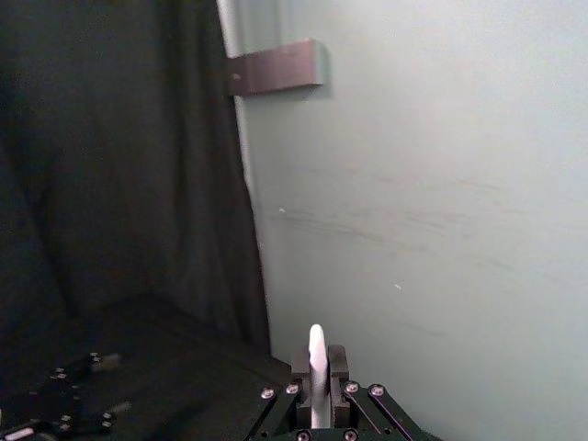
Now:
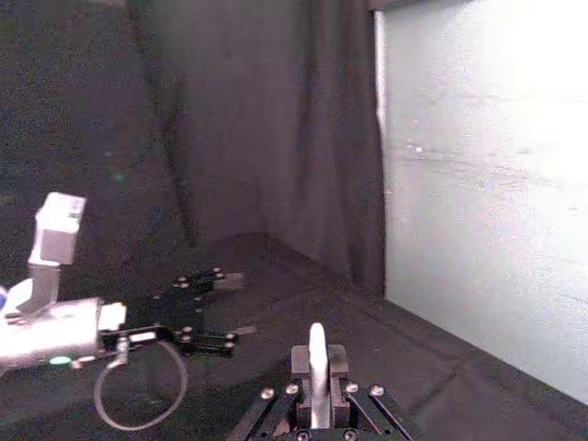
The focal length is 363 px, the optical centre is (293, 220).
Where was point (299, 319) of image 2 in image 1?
[176, 384]
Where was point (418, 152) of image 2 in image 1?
[283, 211]
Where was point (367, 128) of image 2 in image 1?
[238, 190]
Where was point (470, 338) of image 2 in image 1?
hidden
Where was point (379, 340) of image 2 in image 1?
[246, 391]
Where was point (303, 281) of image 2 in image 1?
[183, 342]
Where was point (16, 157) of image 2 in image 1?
out of view
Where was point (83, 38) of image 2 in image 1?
out of view
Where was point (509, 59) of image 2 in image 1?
[339, 143]
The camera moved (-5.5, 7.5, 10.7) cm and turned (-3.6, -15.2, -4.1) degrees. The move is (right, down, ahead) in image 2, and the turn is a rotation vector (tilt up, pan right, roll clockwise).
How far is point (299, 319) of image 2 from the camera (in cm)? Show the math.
Match in image 1: (176, 384)
Lens distortion: small
With the camera's turn undone = (176, 384) rotated by (3.6, 15.2, 4.1) degrees = (268, 345)
Shift in x = 268 − 299 = -31 px
Pixels from centre = 268 − 293 = -25 px
Depth = (focal length × move right − pixels from centre × move ahead) ÷ shift = (363 × (-5.5) − (-25) × 10.7) ÷ (-31) = (-1996.5 − (-267.5)) ÷ (-31) = -1729 ÷ (-31) = 55.8 cm
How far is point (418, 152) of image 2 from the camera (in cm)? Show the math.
Match in image 1: (283, 211)
Lens distortion: small
With the camera's turn undone = (283, 211) rotated by (3.6, 15.2, 4.1) degrees = (383, 190)
Shift in y = 190 − 152 = 38 px
Pixels from centre = 190 − 220 = -30 px
Depth = (focal length × move down − pixels from centre × move ahead) ÷ shift = (363 × 7.5 − (-30) × 10.7) ÷ 38 = (2722.5 − (-321)) ÷ 38 = 3043.5 ÷ 38 = 80.1 cm
